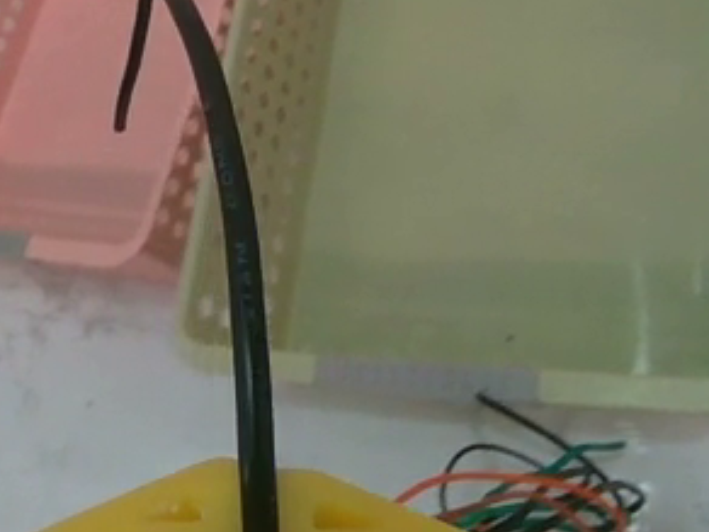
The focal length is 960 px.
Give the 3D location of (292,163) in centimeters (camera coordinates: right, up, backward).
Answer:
(-3.0, 5.0, -46.2)

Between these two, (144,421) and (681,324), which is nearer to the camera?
(681,324)

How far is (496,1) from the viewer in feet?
1.537

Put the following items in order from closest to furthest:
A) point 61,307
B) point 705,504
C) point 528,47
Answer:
point 705,504
point 528,47
point 61,307

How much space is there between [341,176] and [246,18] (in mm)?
92

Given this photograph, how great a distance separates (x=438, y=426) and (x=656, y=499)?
8.8 centimetres

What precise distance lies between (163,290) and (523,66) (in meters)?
0.210

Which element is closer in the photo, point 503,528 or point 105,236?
point 503,528

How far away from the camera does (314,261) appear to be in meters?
0.461

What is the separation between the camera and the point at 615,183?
0.418 meters

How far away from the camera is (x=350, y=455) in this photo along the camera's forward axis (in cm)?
42.7

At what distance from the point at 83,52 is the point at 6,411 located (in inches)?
8.63

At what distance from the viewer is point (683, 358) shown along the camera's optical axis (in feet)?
1.271

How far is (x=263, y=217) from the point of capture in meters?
0.439

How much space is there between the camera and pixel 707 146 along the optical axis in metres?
0.407

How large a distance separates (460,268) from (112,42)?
10.53 inches

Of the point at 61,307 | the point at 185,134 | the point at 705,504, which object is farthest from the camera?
the point at 61,307

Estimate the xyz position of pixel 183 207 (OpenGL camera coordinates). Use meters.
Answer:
(-0.077, 0.026, -0.426)

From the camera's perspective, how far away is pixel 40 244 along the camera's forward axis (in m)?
0.423

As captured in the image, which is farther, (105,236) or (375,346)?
(105,236)

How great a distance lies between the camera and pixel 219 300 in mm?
406

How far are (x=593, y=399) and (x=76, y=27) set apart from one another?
1.337 feet

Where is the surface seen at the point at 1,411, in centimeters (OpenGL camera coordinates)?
(-18.9, -7.8, -50.7)
